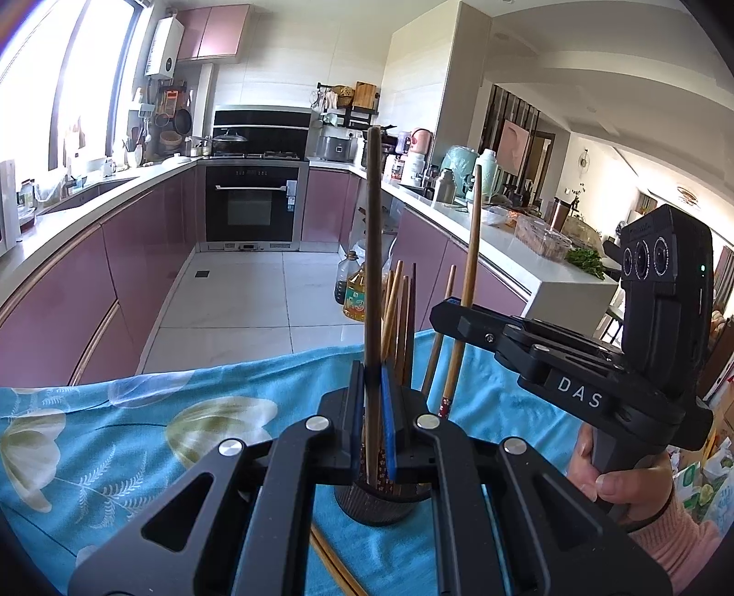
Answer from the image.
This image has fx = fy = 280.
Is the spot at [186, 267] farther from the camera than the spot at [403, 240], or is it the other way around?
spot at [186, 267]
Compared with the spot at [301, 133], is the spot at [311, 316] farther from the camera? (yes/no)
no
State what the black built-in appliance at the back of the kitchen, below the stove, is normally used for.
baking and roasting food
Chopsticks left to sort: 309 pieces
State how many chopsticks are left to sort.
309 pieces
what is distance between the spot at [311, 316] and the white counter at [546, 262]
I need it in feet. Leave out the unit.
4.3
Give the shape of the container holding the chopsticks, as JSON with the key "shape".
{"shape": "cylindrical"}
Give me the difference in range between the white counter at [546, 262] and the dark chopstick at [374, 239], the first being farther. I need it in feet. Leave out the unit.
2.2
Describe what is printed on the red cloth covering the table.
The cloth is blue, with flowers and leaves.
